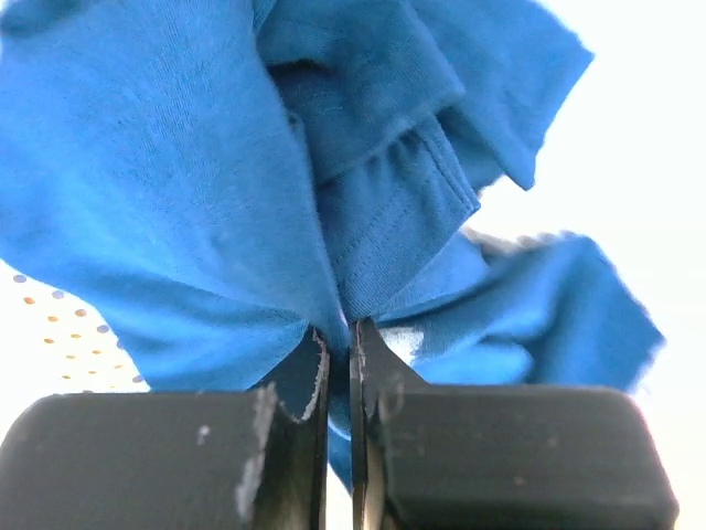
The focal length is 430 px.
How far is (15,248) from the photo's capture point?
0.152 m

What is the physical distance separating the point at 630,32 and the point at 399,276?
14.8 cm

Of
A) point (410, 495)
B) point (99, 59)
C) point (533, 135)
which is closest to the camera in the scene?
point (410, 495)

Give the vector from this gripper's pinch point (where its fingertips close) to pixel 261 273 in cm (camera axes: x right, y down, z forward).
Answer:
(-2.7, -1.6, -0.6)

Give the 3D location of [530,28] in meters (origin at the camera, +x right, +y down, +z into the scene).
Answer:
(0.070, -0.096, 0.172)

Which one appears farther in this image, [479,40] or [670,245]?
[670,245]

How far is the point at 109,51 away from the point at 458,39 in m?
0.120

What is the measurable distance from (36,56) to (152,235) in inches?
2.35

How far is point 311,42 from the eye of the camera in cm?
15.1

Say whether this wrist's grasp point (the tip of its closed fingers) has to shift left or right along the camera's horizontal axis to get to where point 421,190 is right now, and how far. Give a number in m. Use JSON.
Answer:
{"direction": "right", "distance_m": 0.028}

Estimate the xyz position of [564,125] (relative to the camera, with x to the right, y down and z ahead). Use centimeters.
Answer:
(10.2, -6.9, 20.8)

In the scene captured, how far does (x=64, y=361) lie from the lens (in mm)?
204

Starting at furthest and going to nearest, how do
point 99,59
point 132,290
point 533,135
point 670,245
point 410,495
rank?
point 670,245, point 533,135, point 132,290, point 99,59, point 410,495

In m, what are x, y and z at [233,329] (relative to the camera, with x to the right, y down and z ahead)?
(-0.046, 0.023, 0.164)

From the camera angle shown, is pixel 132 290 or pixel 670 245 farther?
pixel 670 245

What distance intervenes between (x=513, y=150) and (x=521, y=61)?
0.036m

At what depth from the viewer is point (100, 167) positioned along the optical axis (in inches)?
5.40

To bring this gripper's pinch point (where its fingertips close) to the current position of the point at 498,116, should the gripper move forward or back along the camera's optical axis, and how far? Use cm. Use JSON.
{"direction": "forward", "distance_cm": 2.6}

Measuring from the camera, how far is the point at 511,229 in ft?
0.737

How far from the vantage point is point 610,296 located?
0.739 feet

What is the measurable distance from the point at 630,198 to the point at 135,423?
244 mm

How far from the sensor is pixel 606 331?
0.223 m

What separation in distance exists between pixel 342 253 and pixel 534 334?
122 mm

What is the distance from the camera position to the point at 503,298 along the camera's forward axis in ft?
0.645

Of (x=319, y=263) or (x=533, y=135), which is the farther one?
(x=533, y=135)

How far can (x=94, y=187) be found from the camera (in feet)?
0.461

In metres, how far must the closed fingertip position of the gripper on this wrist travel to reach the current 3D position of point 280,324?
0.025
